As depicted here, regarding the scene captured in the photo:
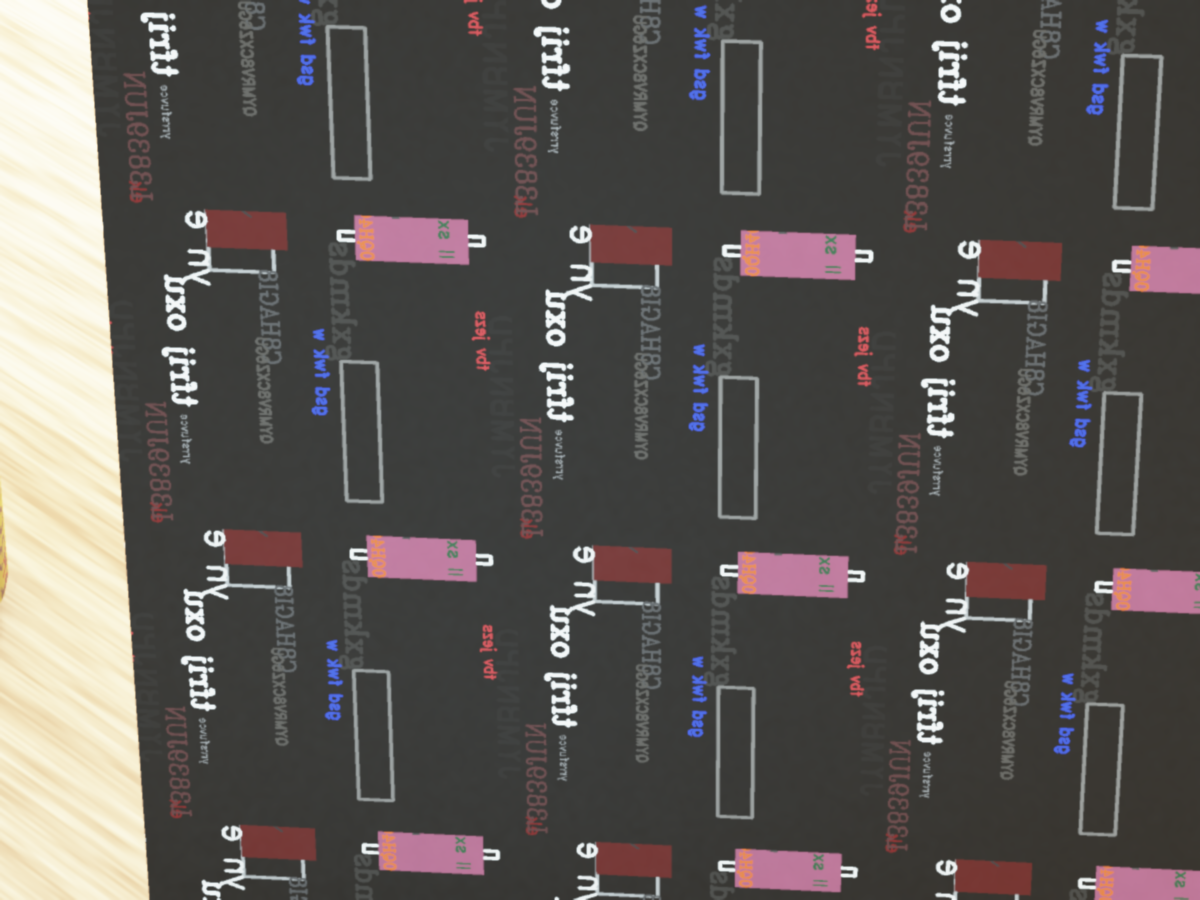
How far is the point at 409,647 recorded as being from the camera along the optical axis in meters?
0.763

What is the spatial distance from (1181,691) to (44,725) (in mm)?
265

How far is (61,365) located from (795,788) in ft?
1.032

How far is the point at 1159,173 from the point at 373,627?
0.450ft

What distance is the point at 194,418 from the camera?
0.744m

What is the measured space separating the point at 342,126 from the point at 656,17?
47 millimetres

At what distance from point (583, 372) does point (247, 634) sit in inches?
2.73

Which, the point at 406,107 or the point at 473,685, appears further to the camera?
the point at 473,685

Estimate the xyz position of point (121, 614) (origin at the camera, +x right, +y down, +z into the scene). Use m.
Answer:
(-0.089, 0.031, 0.973)

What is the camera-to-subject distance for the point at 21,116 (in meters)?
1.130

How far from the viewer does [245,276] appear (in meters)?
0.730

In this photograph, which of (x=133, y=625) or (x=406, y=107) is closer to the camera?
(x=406, y=107)

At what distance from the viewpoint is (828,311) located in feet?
2.377

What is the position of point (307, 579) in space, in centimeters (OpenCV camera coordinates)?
(-4.3, 1.9, 75.7)

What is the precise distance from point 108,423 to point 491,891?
0.868 feet

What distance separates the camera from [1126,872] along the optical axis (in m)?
0.774

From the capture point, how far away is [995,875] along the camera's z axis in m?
0.776

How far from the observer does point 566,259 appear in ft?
2.374

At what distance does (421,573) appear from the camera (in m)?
0.755

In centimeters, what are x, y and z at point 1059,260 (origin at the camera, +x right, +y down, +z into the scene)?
(6.3, -2.6, 71.7)
